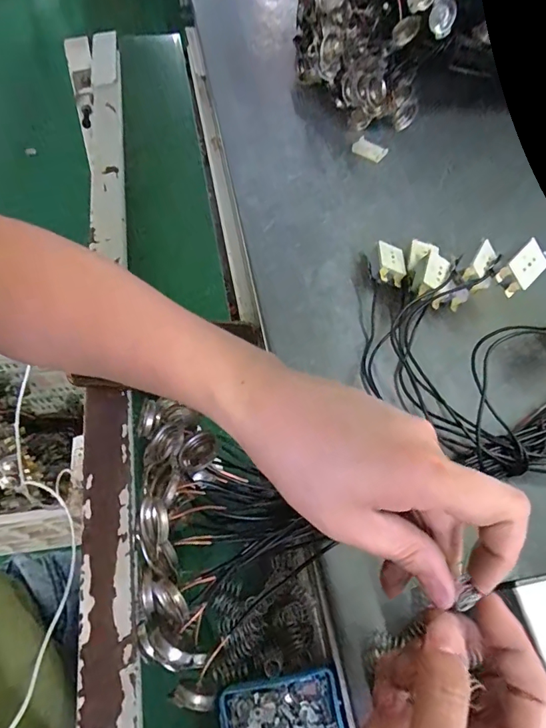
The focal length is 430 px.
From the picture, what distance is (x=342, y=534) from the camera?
19.5 cm

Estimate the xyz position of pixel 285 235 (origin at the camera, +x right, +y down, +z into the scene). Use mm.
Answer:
(13, -132, 444)

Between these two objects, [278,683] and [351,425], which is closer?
[351,425]

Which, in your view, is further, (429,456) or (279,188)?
(279,188)

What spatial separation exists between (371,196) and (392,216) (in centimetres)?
3.7

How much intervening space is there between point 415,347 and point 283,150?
30.2 centimetres

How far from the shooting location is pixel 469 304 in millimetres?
414

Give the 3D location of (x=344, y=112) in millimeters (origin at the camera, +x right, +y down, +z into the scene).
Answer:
(97, -340, 582)

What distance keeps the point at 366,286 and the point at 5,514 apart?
0.682 m

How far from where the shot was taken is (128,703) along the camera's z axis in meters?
0.272

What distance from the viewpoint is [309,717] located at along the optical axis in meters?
0.262

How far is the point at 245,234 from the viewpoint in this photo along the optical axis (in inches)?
18.20

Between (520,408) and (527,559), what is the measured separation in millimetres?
123

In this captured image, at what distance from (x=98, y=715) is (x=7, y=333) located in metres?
0.242

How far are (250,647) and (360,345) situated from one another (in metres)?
0.245

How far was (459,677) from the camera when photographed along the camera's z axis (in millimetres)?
169

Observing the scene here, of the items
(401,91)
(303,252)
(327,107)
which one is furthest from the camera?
(327,107)

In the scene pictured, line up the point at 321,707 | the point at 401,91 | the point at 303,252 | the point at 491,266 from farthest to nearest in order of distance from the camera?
the point at 401,91 → the point at 303,252 → the point at 491,266 → the point at 321,707

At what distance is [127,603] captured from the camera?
30.1 cm

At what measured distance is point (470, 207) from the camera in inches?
19.82

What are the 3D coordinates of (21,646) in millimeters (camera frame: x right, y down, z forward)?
(-162, 183, 279)

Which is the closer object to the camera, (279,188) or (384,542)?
(384,542)

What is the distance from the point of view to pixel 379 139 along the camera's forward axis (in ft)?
1.816
